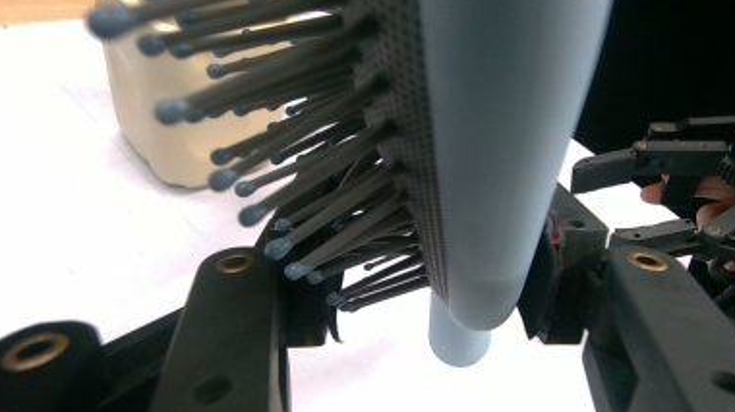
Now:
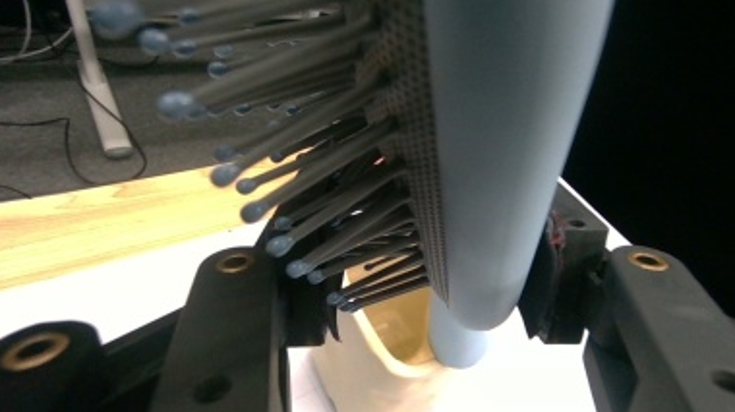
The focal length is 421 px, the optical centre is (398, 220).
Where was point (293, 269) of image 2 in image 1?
on the gripper
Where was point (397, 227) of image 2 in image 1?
on the gripper
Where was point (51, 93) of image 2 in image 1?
out of view
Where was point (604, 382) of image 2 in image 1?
on the gripper
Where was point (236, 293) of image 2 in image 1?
on the gripper
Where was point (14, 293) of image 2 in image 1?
out of view
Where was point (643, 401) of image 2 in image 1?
on the gripper
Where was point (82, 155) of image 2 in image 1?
out of view
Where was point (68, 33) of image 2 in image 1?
out of view
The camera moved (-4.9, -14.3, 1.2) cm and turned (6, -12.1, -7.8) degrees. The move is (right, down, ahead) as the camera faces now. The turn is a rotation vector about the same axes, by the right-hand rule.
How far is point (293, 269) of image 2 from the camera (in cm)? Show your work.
In image 1: it moves with the camera, so can't triangulate
Depth ≈ 8.1 cm
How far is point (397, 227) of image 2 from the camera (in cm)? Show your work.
In image 1: it moves with the camera, so can't triangulate
Depth ≈ 8.2 cm
